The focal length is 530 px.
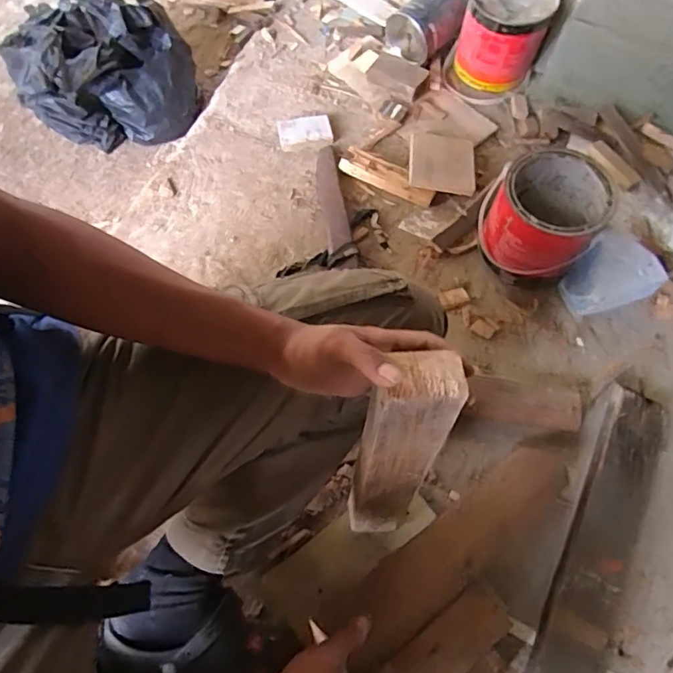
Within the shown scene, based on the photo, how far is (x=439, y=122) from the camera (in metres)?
1.004

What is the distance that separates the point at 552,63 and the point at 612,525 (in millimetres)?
848

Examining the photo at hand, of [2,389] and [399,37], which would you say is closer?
[2,389]

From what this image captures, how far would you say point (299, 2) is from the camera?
1.123 meters

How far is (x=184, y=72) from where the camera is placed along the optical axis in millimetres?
969

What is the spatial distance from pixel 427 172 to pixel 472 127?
0.561 ft

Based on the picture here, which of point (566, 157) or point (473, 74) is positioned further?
point (473, 74)

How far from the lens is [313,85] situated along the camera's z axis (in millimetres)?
1038

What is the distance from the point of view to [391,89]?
1.007 m

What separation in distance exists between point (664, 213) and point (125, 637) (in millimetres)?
1031

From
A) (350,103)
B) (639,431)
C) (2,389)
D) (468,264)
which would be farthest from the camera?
(350,103)

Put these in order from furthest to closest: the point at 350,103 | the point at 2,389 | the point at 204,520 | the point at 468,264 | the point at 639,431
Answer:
the point at 350,103 > the point at 468,264 > the point at 639,431 > the point at 204,520 > the point at 2,389

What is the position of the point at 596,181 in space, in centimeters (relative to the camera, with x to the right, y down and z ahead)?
(38.7, -23.5, 80.1)

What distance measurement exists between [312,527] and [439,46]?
2.989 feet

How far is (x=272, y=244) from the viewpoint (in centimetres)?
88.7

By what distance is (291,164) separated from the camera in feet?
3.122

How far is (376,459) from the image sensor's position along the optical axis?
509 millimetres

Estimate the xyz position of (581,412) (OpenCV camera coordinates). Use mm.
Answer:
(343, 104, 776)

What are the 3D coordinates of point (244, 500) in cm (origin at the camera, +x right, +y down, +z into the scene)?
(-10.1, 17.6, 58.2)

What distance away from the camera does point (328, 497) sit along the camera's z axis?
29.11 inches

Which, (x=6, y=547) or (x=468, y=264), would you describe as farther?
(x=468, y=264)

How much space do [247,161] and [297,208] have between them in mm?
141

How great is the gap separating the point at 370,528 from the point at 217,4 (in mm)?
1149
